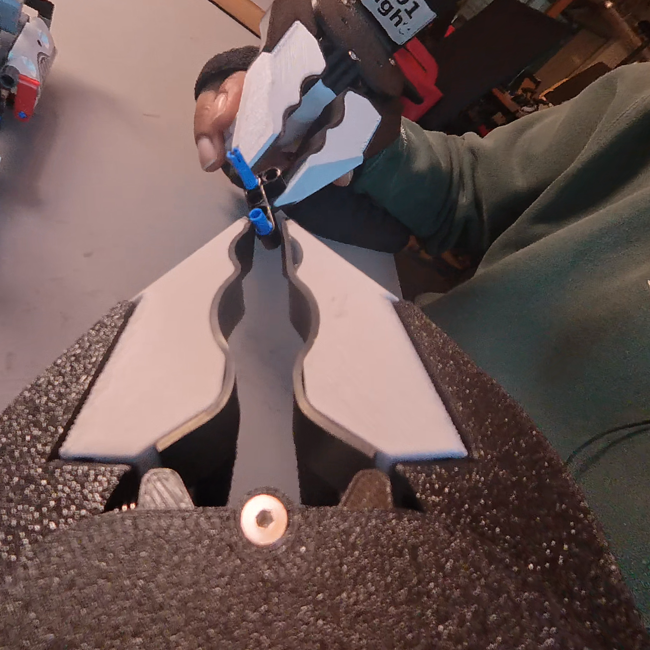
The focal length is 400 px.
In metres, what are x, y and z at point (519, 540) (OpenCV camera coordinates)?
(0.025, 0.028, 0.063)

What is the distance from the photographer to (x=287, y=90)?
0.519 feet

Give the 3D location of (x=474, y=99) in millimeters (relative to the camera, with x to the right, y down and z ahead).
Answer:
(369, -572, 978)

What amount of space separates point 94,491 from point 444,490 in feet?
0.17

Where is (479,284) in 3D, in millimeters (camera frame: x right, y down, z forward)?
(119, -37, 330)

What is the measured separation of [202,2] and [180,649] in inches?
26.22

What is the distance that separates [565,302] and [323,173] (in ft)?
0.66

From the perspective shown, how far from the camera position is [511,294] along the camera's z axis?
0.31m

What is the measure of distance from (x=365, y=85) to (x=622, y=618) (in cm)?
22.1

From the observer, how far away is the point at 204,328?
0.09m

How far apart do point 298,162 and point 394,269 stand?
263mm

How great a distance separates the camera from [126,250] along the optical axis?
20.8cm

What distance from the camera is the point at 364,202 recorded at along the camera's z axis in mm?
393

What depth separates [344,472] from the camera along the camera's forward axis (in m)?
0.08

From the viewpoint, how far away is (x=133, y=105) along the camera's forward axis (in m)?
0.27

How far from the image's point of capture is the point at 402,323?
9.4 cm

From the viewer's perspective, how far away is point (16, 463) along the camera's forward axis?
0.198ft
